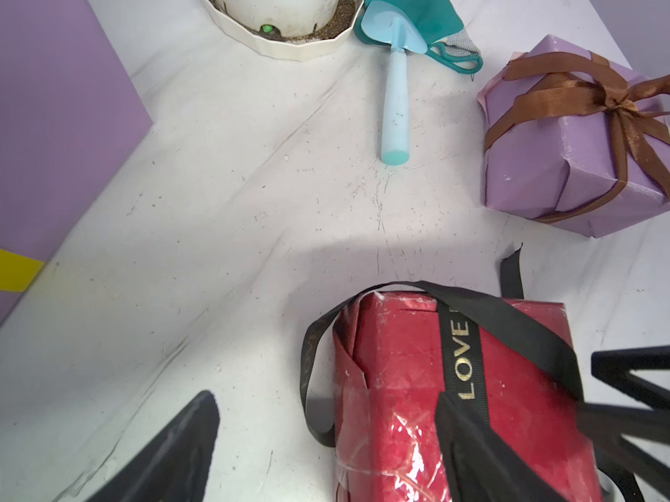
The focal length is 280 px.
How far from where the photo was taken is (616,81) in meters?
0.228

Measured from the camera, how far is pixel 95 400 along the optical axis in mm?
176

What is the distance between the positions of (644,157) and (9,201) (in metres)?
0.435

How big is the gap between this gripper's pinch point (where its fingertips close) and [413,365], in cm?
6.9

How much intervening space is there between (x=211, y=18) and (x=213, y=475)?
35.4 centimetres

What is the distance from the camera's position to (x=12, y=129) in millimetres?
128

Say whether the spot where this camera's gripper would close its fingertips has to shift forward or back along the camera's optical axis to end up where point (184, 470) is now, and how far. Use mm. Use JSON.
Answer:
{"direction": "back", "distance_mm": 29}

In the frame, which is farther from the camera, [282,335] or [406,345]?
[282,335]

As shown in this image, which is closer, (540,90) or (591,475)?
(591,475)

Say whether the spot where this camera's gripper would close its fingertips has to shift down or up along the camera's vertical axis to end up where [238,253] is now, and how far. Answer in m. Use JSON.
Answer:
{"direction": "up", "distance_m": 0.048}

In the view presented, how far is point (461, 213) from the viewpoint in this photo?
0.278 meters

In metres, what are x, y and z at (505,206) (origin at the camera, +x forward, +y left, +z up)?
(0.271, -0.163, 0.040)

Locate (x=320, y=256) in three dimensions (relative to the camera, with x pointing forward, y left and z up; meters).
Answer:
(0.233, 0.012, -0.004)

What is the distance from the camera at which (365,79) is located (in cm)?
29.0

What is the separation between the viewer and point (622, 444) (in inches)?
5.28

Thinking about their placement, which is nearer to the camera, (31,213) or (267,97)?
(31,213)

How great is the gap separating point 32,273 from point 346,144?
0.804ft

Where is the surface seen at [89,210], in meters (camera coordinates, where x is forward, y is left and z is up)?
(0.200, 0.177, 0.027)

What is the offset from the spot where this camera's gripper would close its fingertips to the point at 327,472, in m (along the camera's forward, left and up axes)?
(0.100, 0.004, -0.094)

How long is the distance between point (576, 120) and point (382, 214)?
0.167m

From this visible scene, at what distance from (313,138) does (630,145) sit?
0.871 ft

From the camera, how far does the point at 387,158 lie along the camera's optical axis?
26.0 cm

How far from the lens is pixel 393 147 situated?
250 mm

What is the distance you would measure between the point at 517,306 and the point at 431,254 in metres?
0.092

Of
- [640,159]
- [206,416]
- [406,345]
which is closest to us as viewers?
[206,416]

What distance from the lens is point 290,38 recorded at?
274mm

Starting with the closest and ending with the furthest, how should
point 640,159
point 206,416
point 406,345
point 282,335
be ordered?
point 206,416 < point 406,345 < point 282,335 < point 640,159
